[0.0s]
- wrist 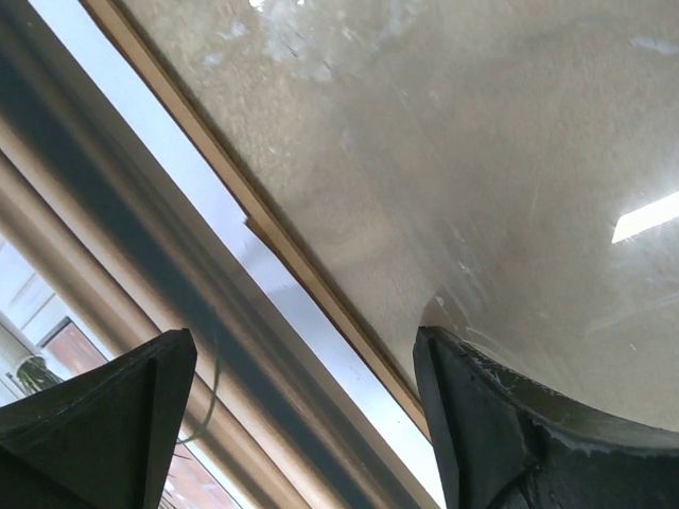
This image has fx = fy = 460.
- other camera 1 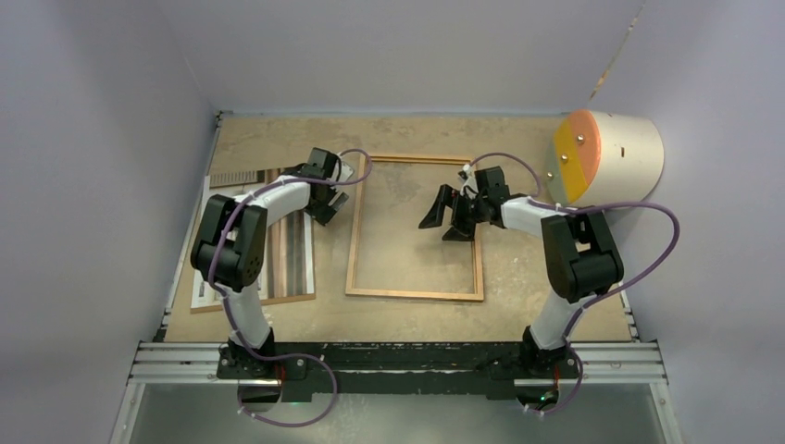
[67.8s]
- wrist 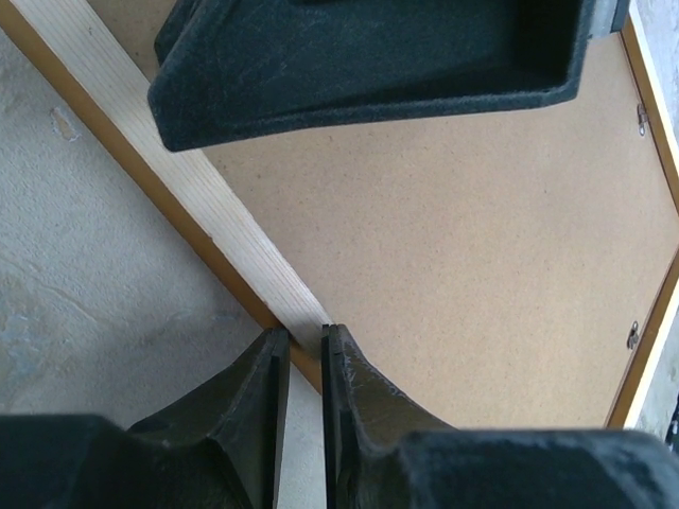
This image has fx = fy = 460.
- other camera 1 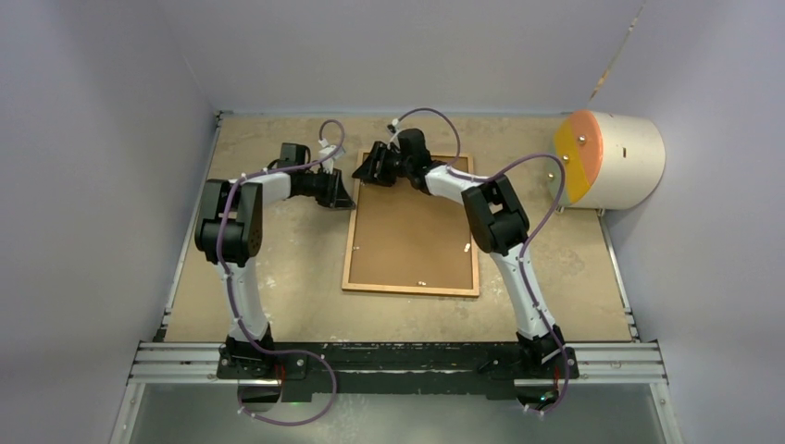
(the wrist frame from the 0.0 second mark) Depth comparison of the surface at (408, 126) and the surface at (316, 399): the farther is the surface at (316, 399).
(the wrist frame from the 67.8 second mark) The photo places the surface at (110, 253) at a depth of 12.9cm.
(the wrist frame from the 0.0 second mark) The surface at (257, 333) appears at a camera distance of 17.4cm.
